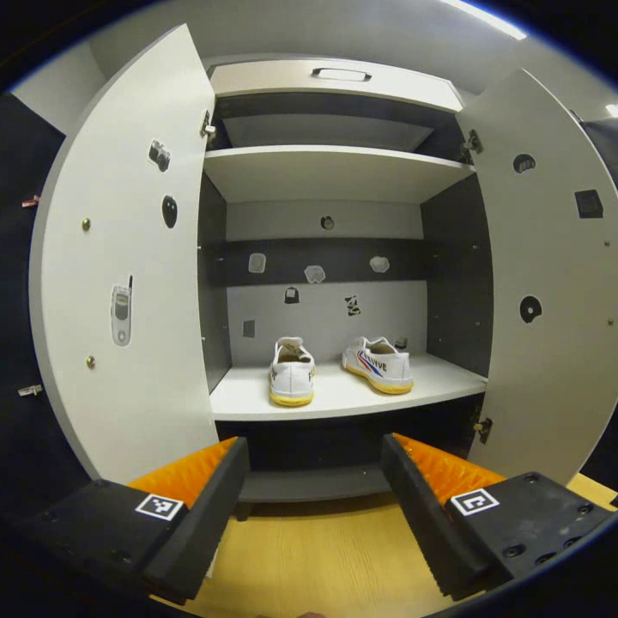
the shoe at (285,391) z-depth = 38 centimetres
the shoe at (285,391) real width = 7 centimetres
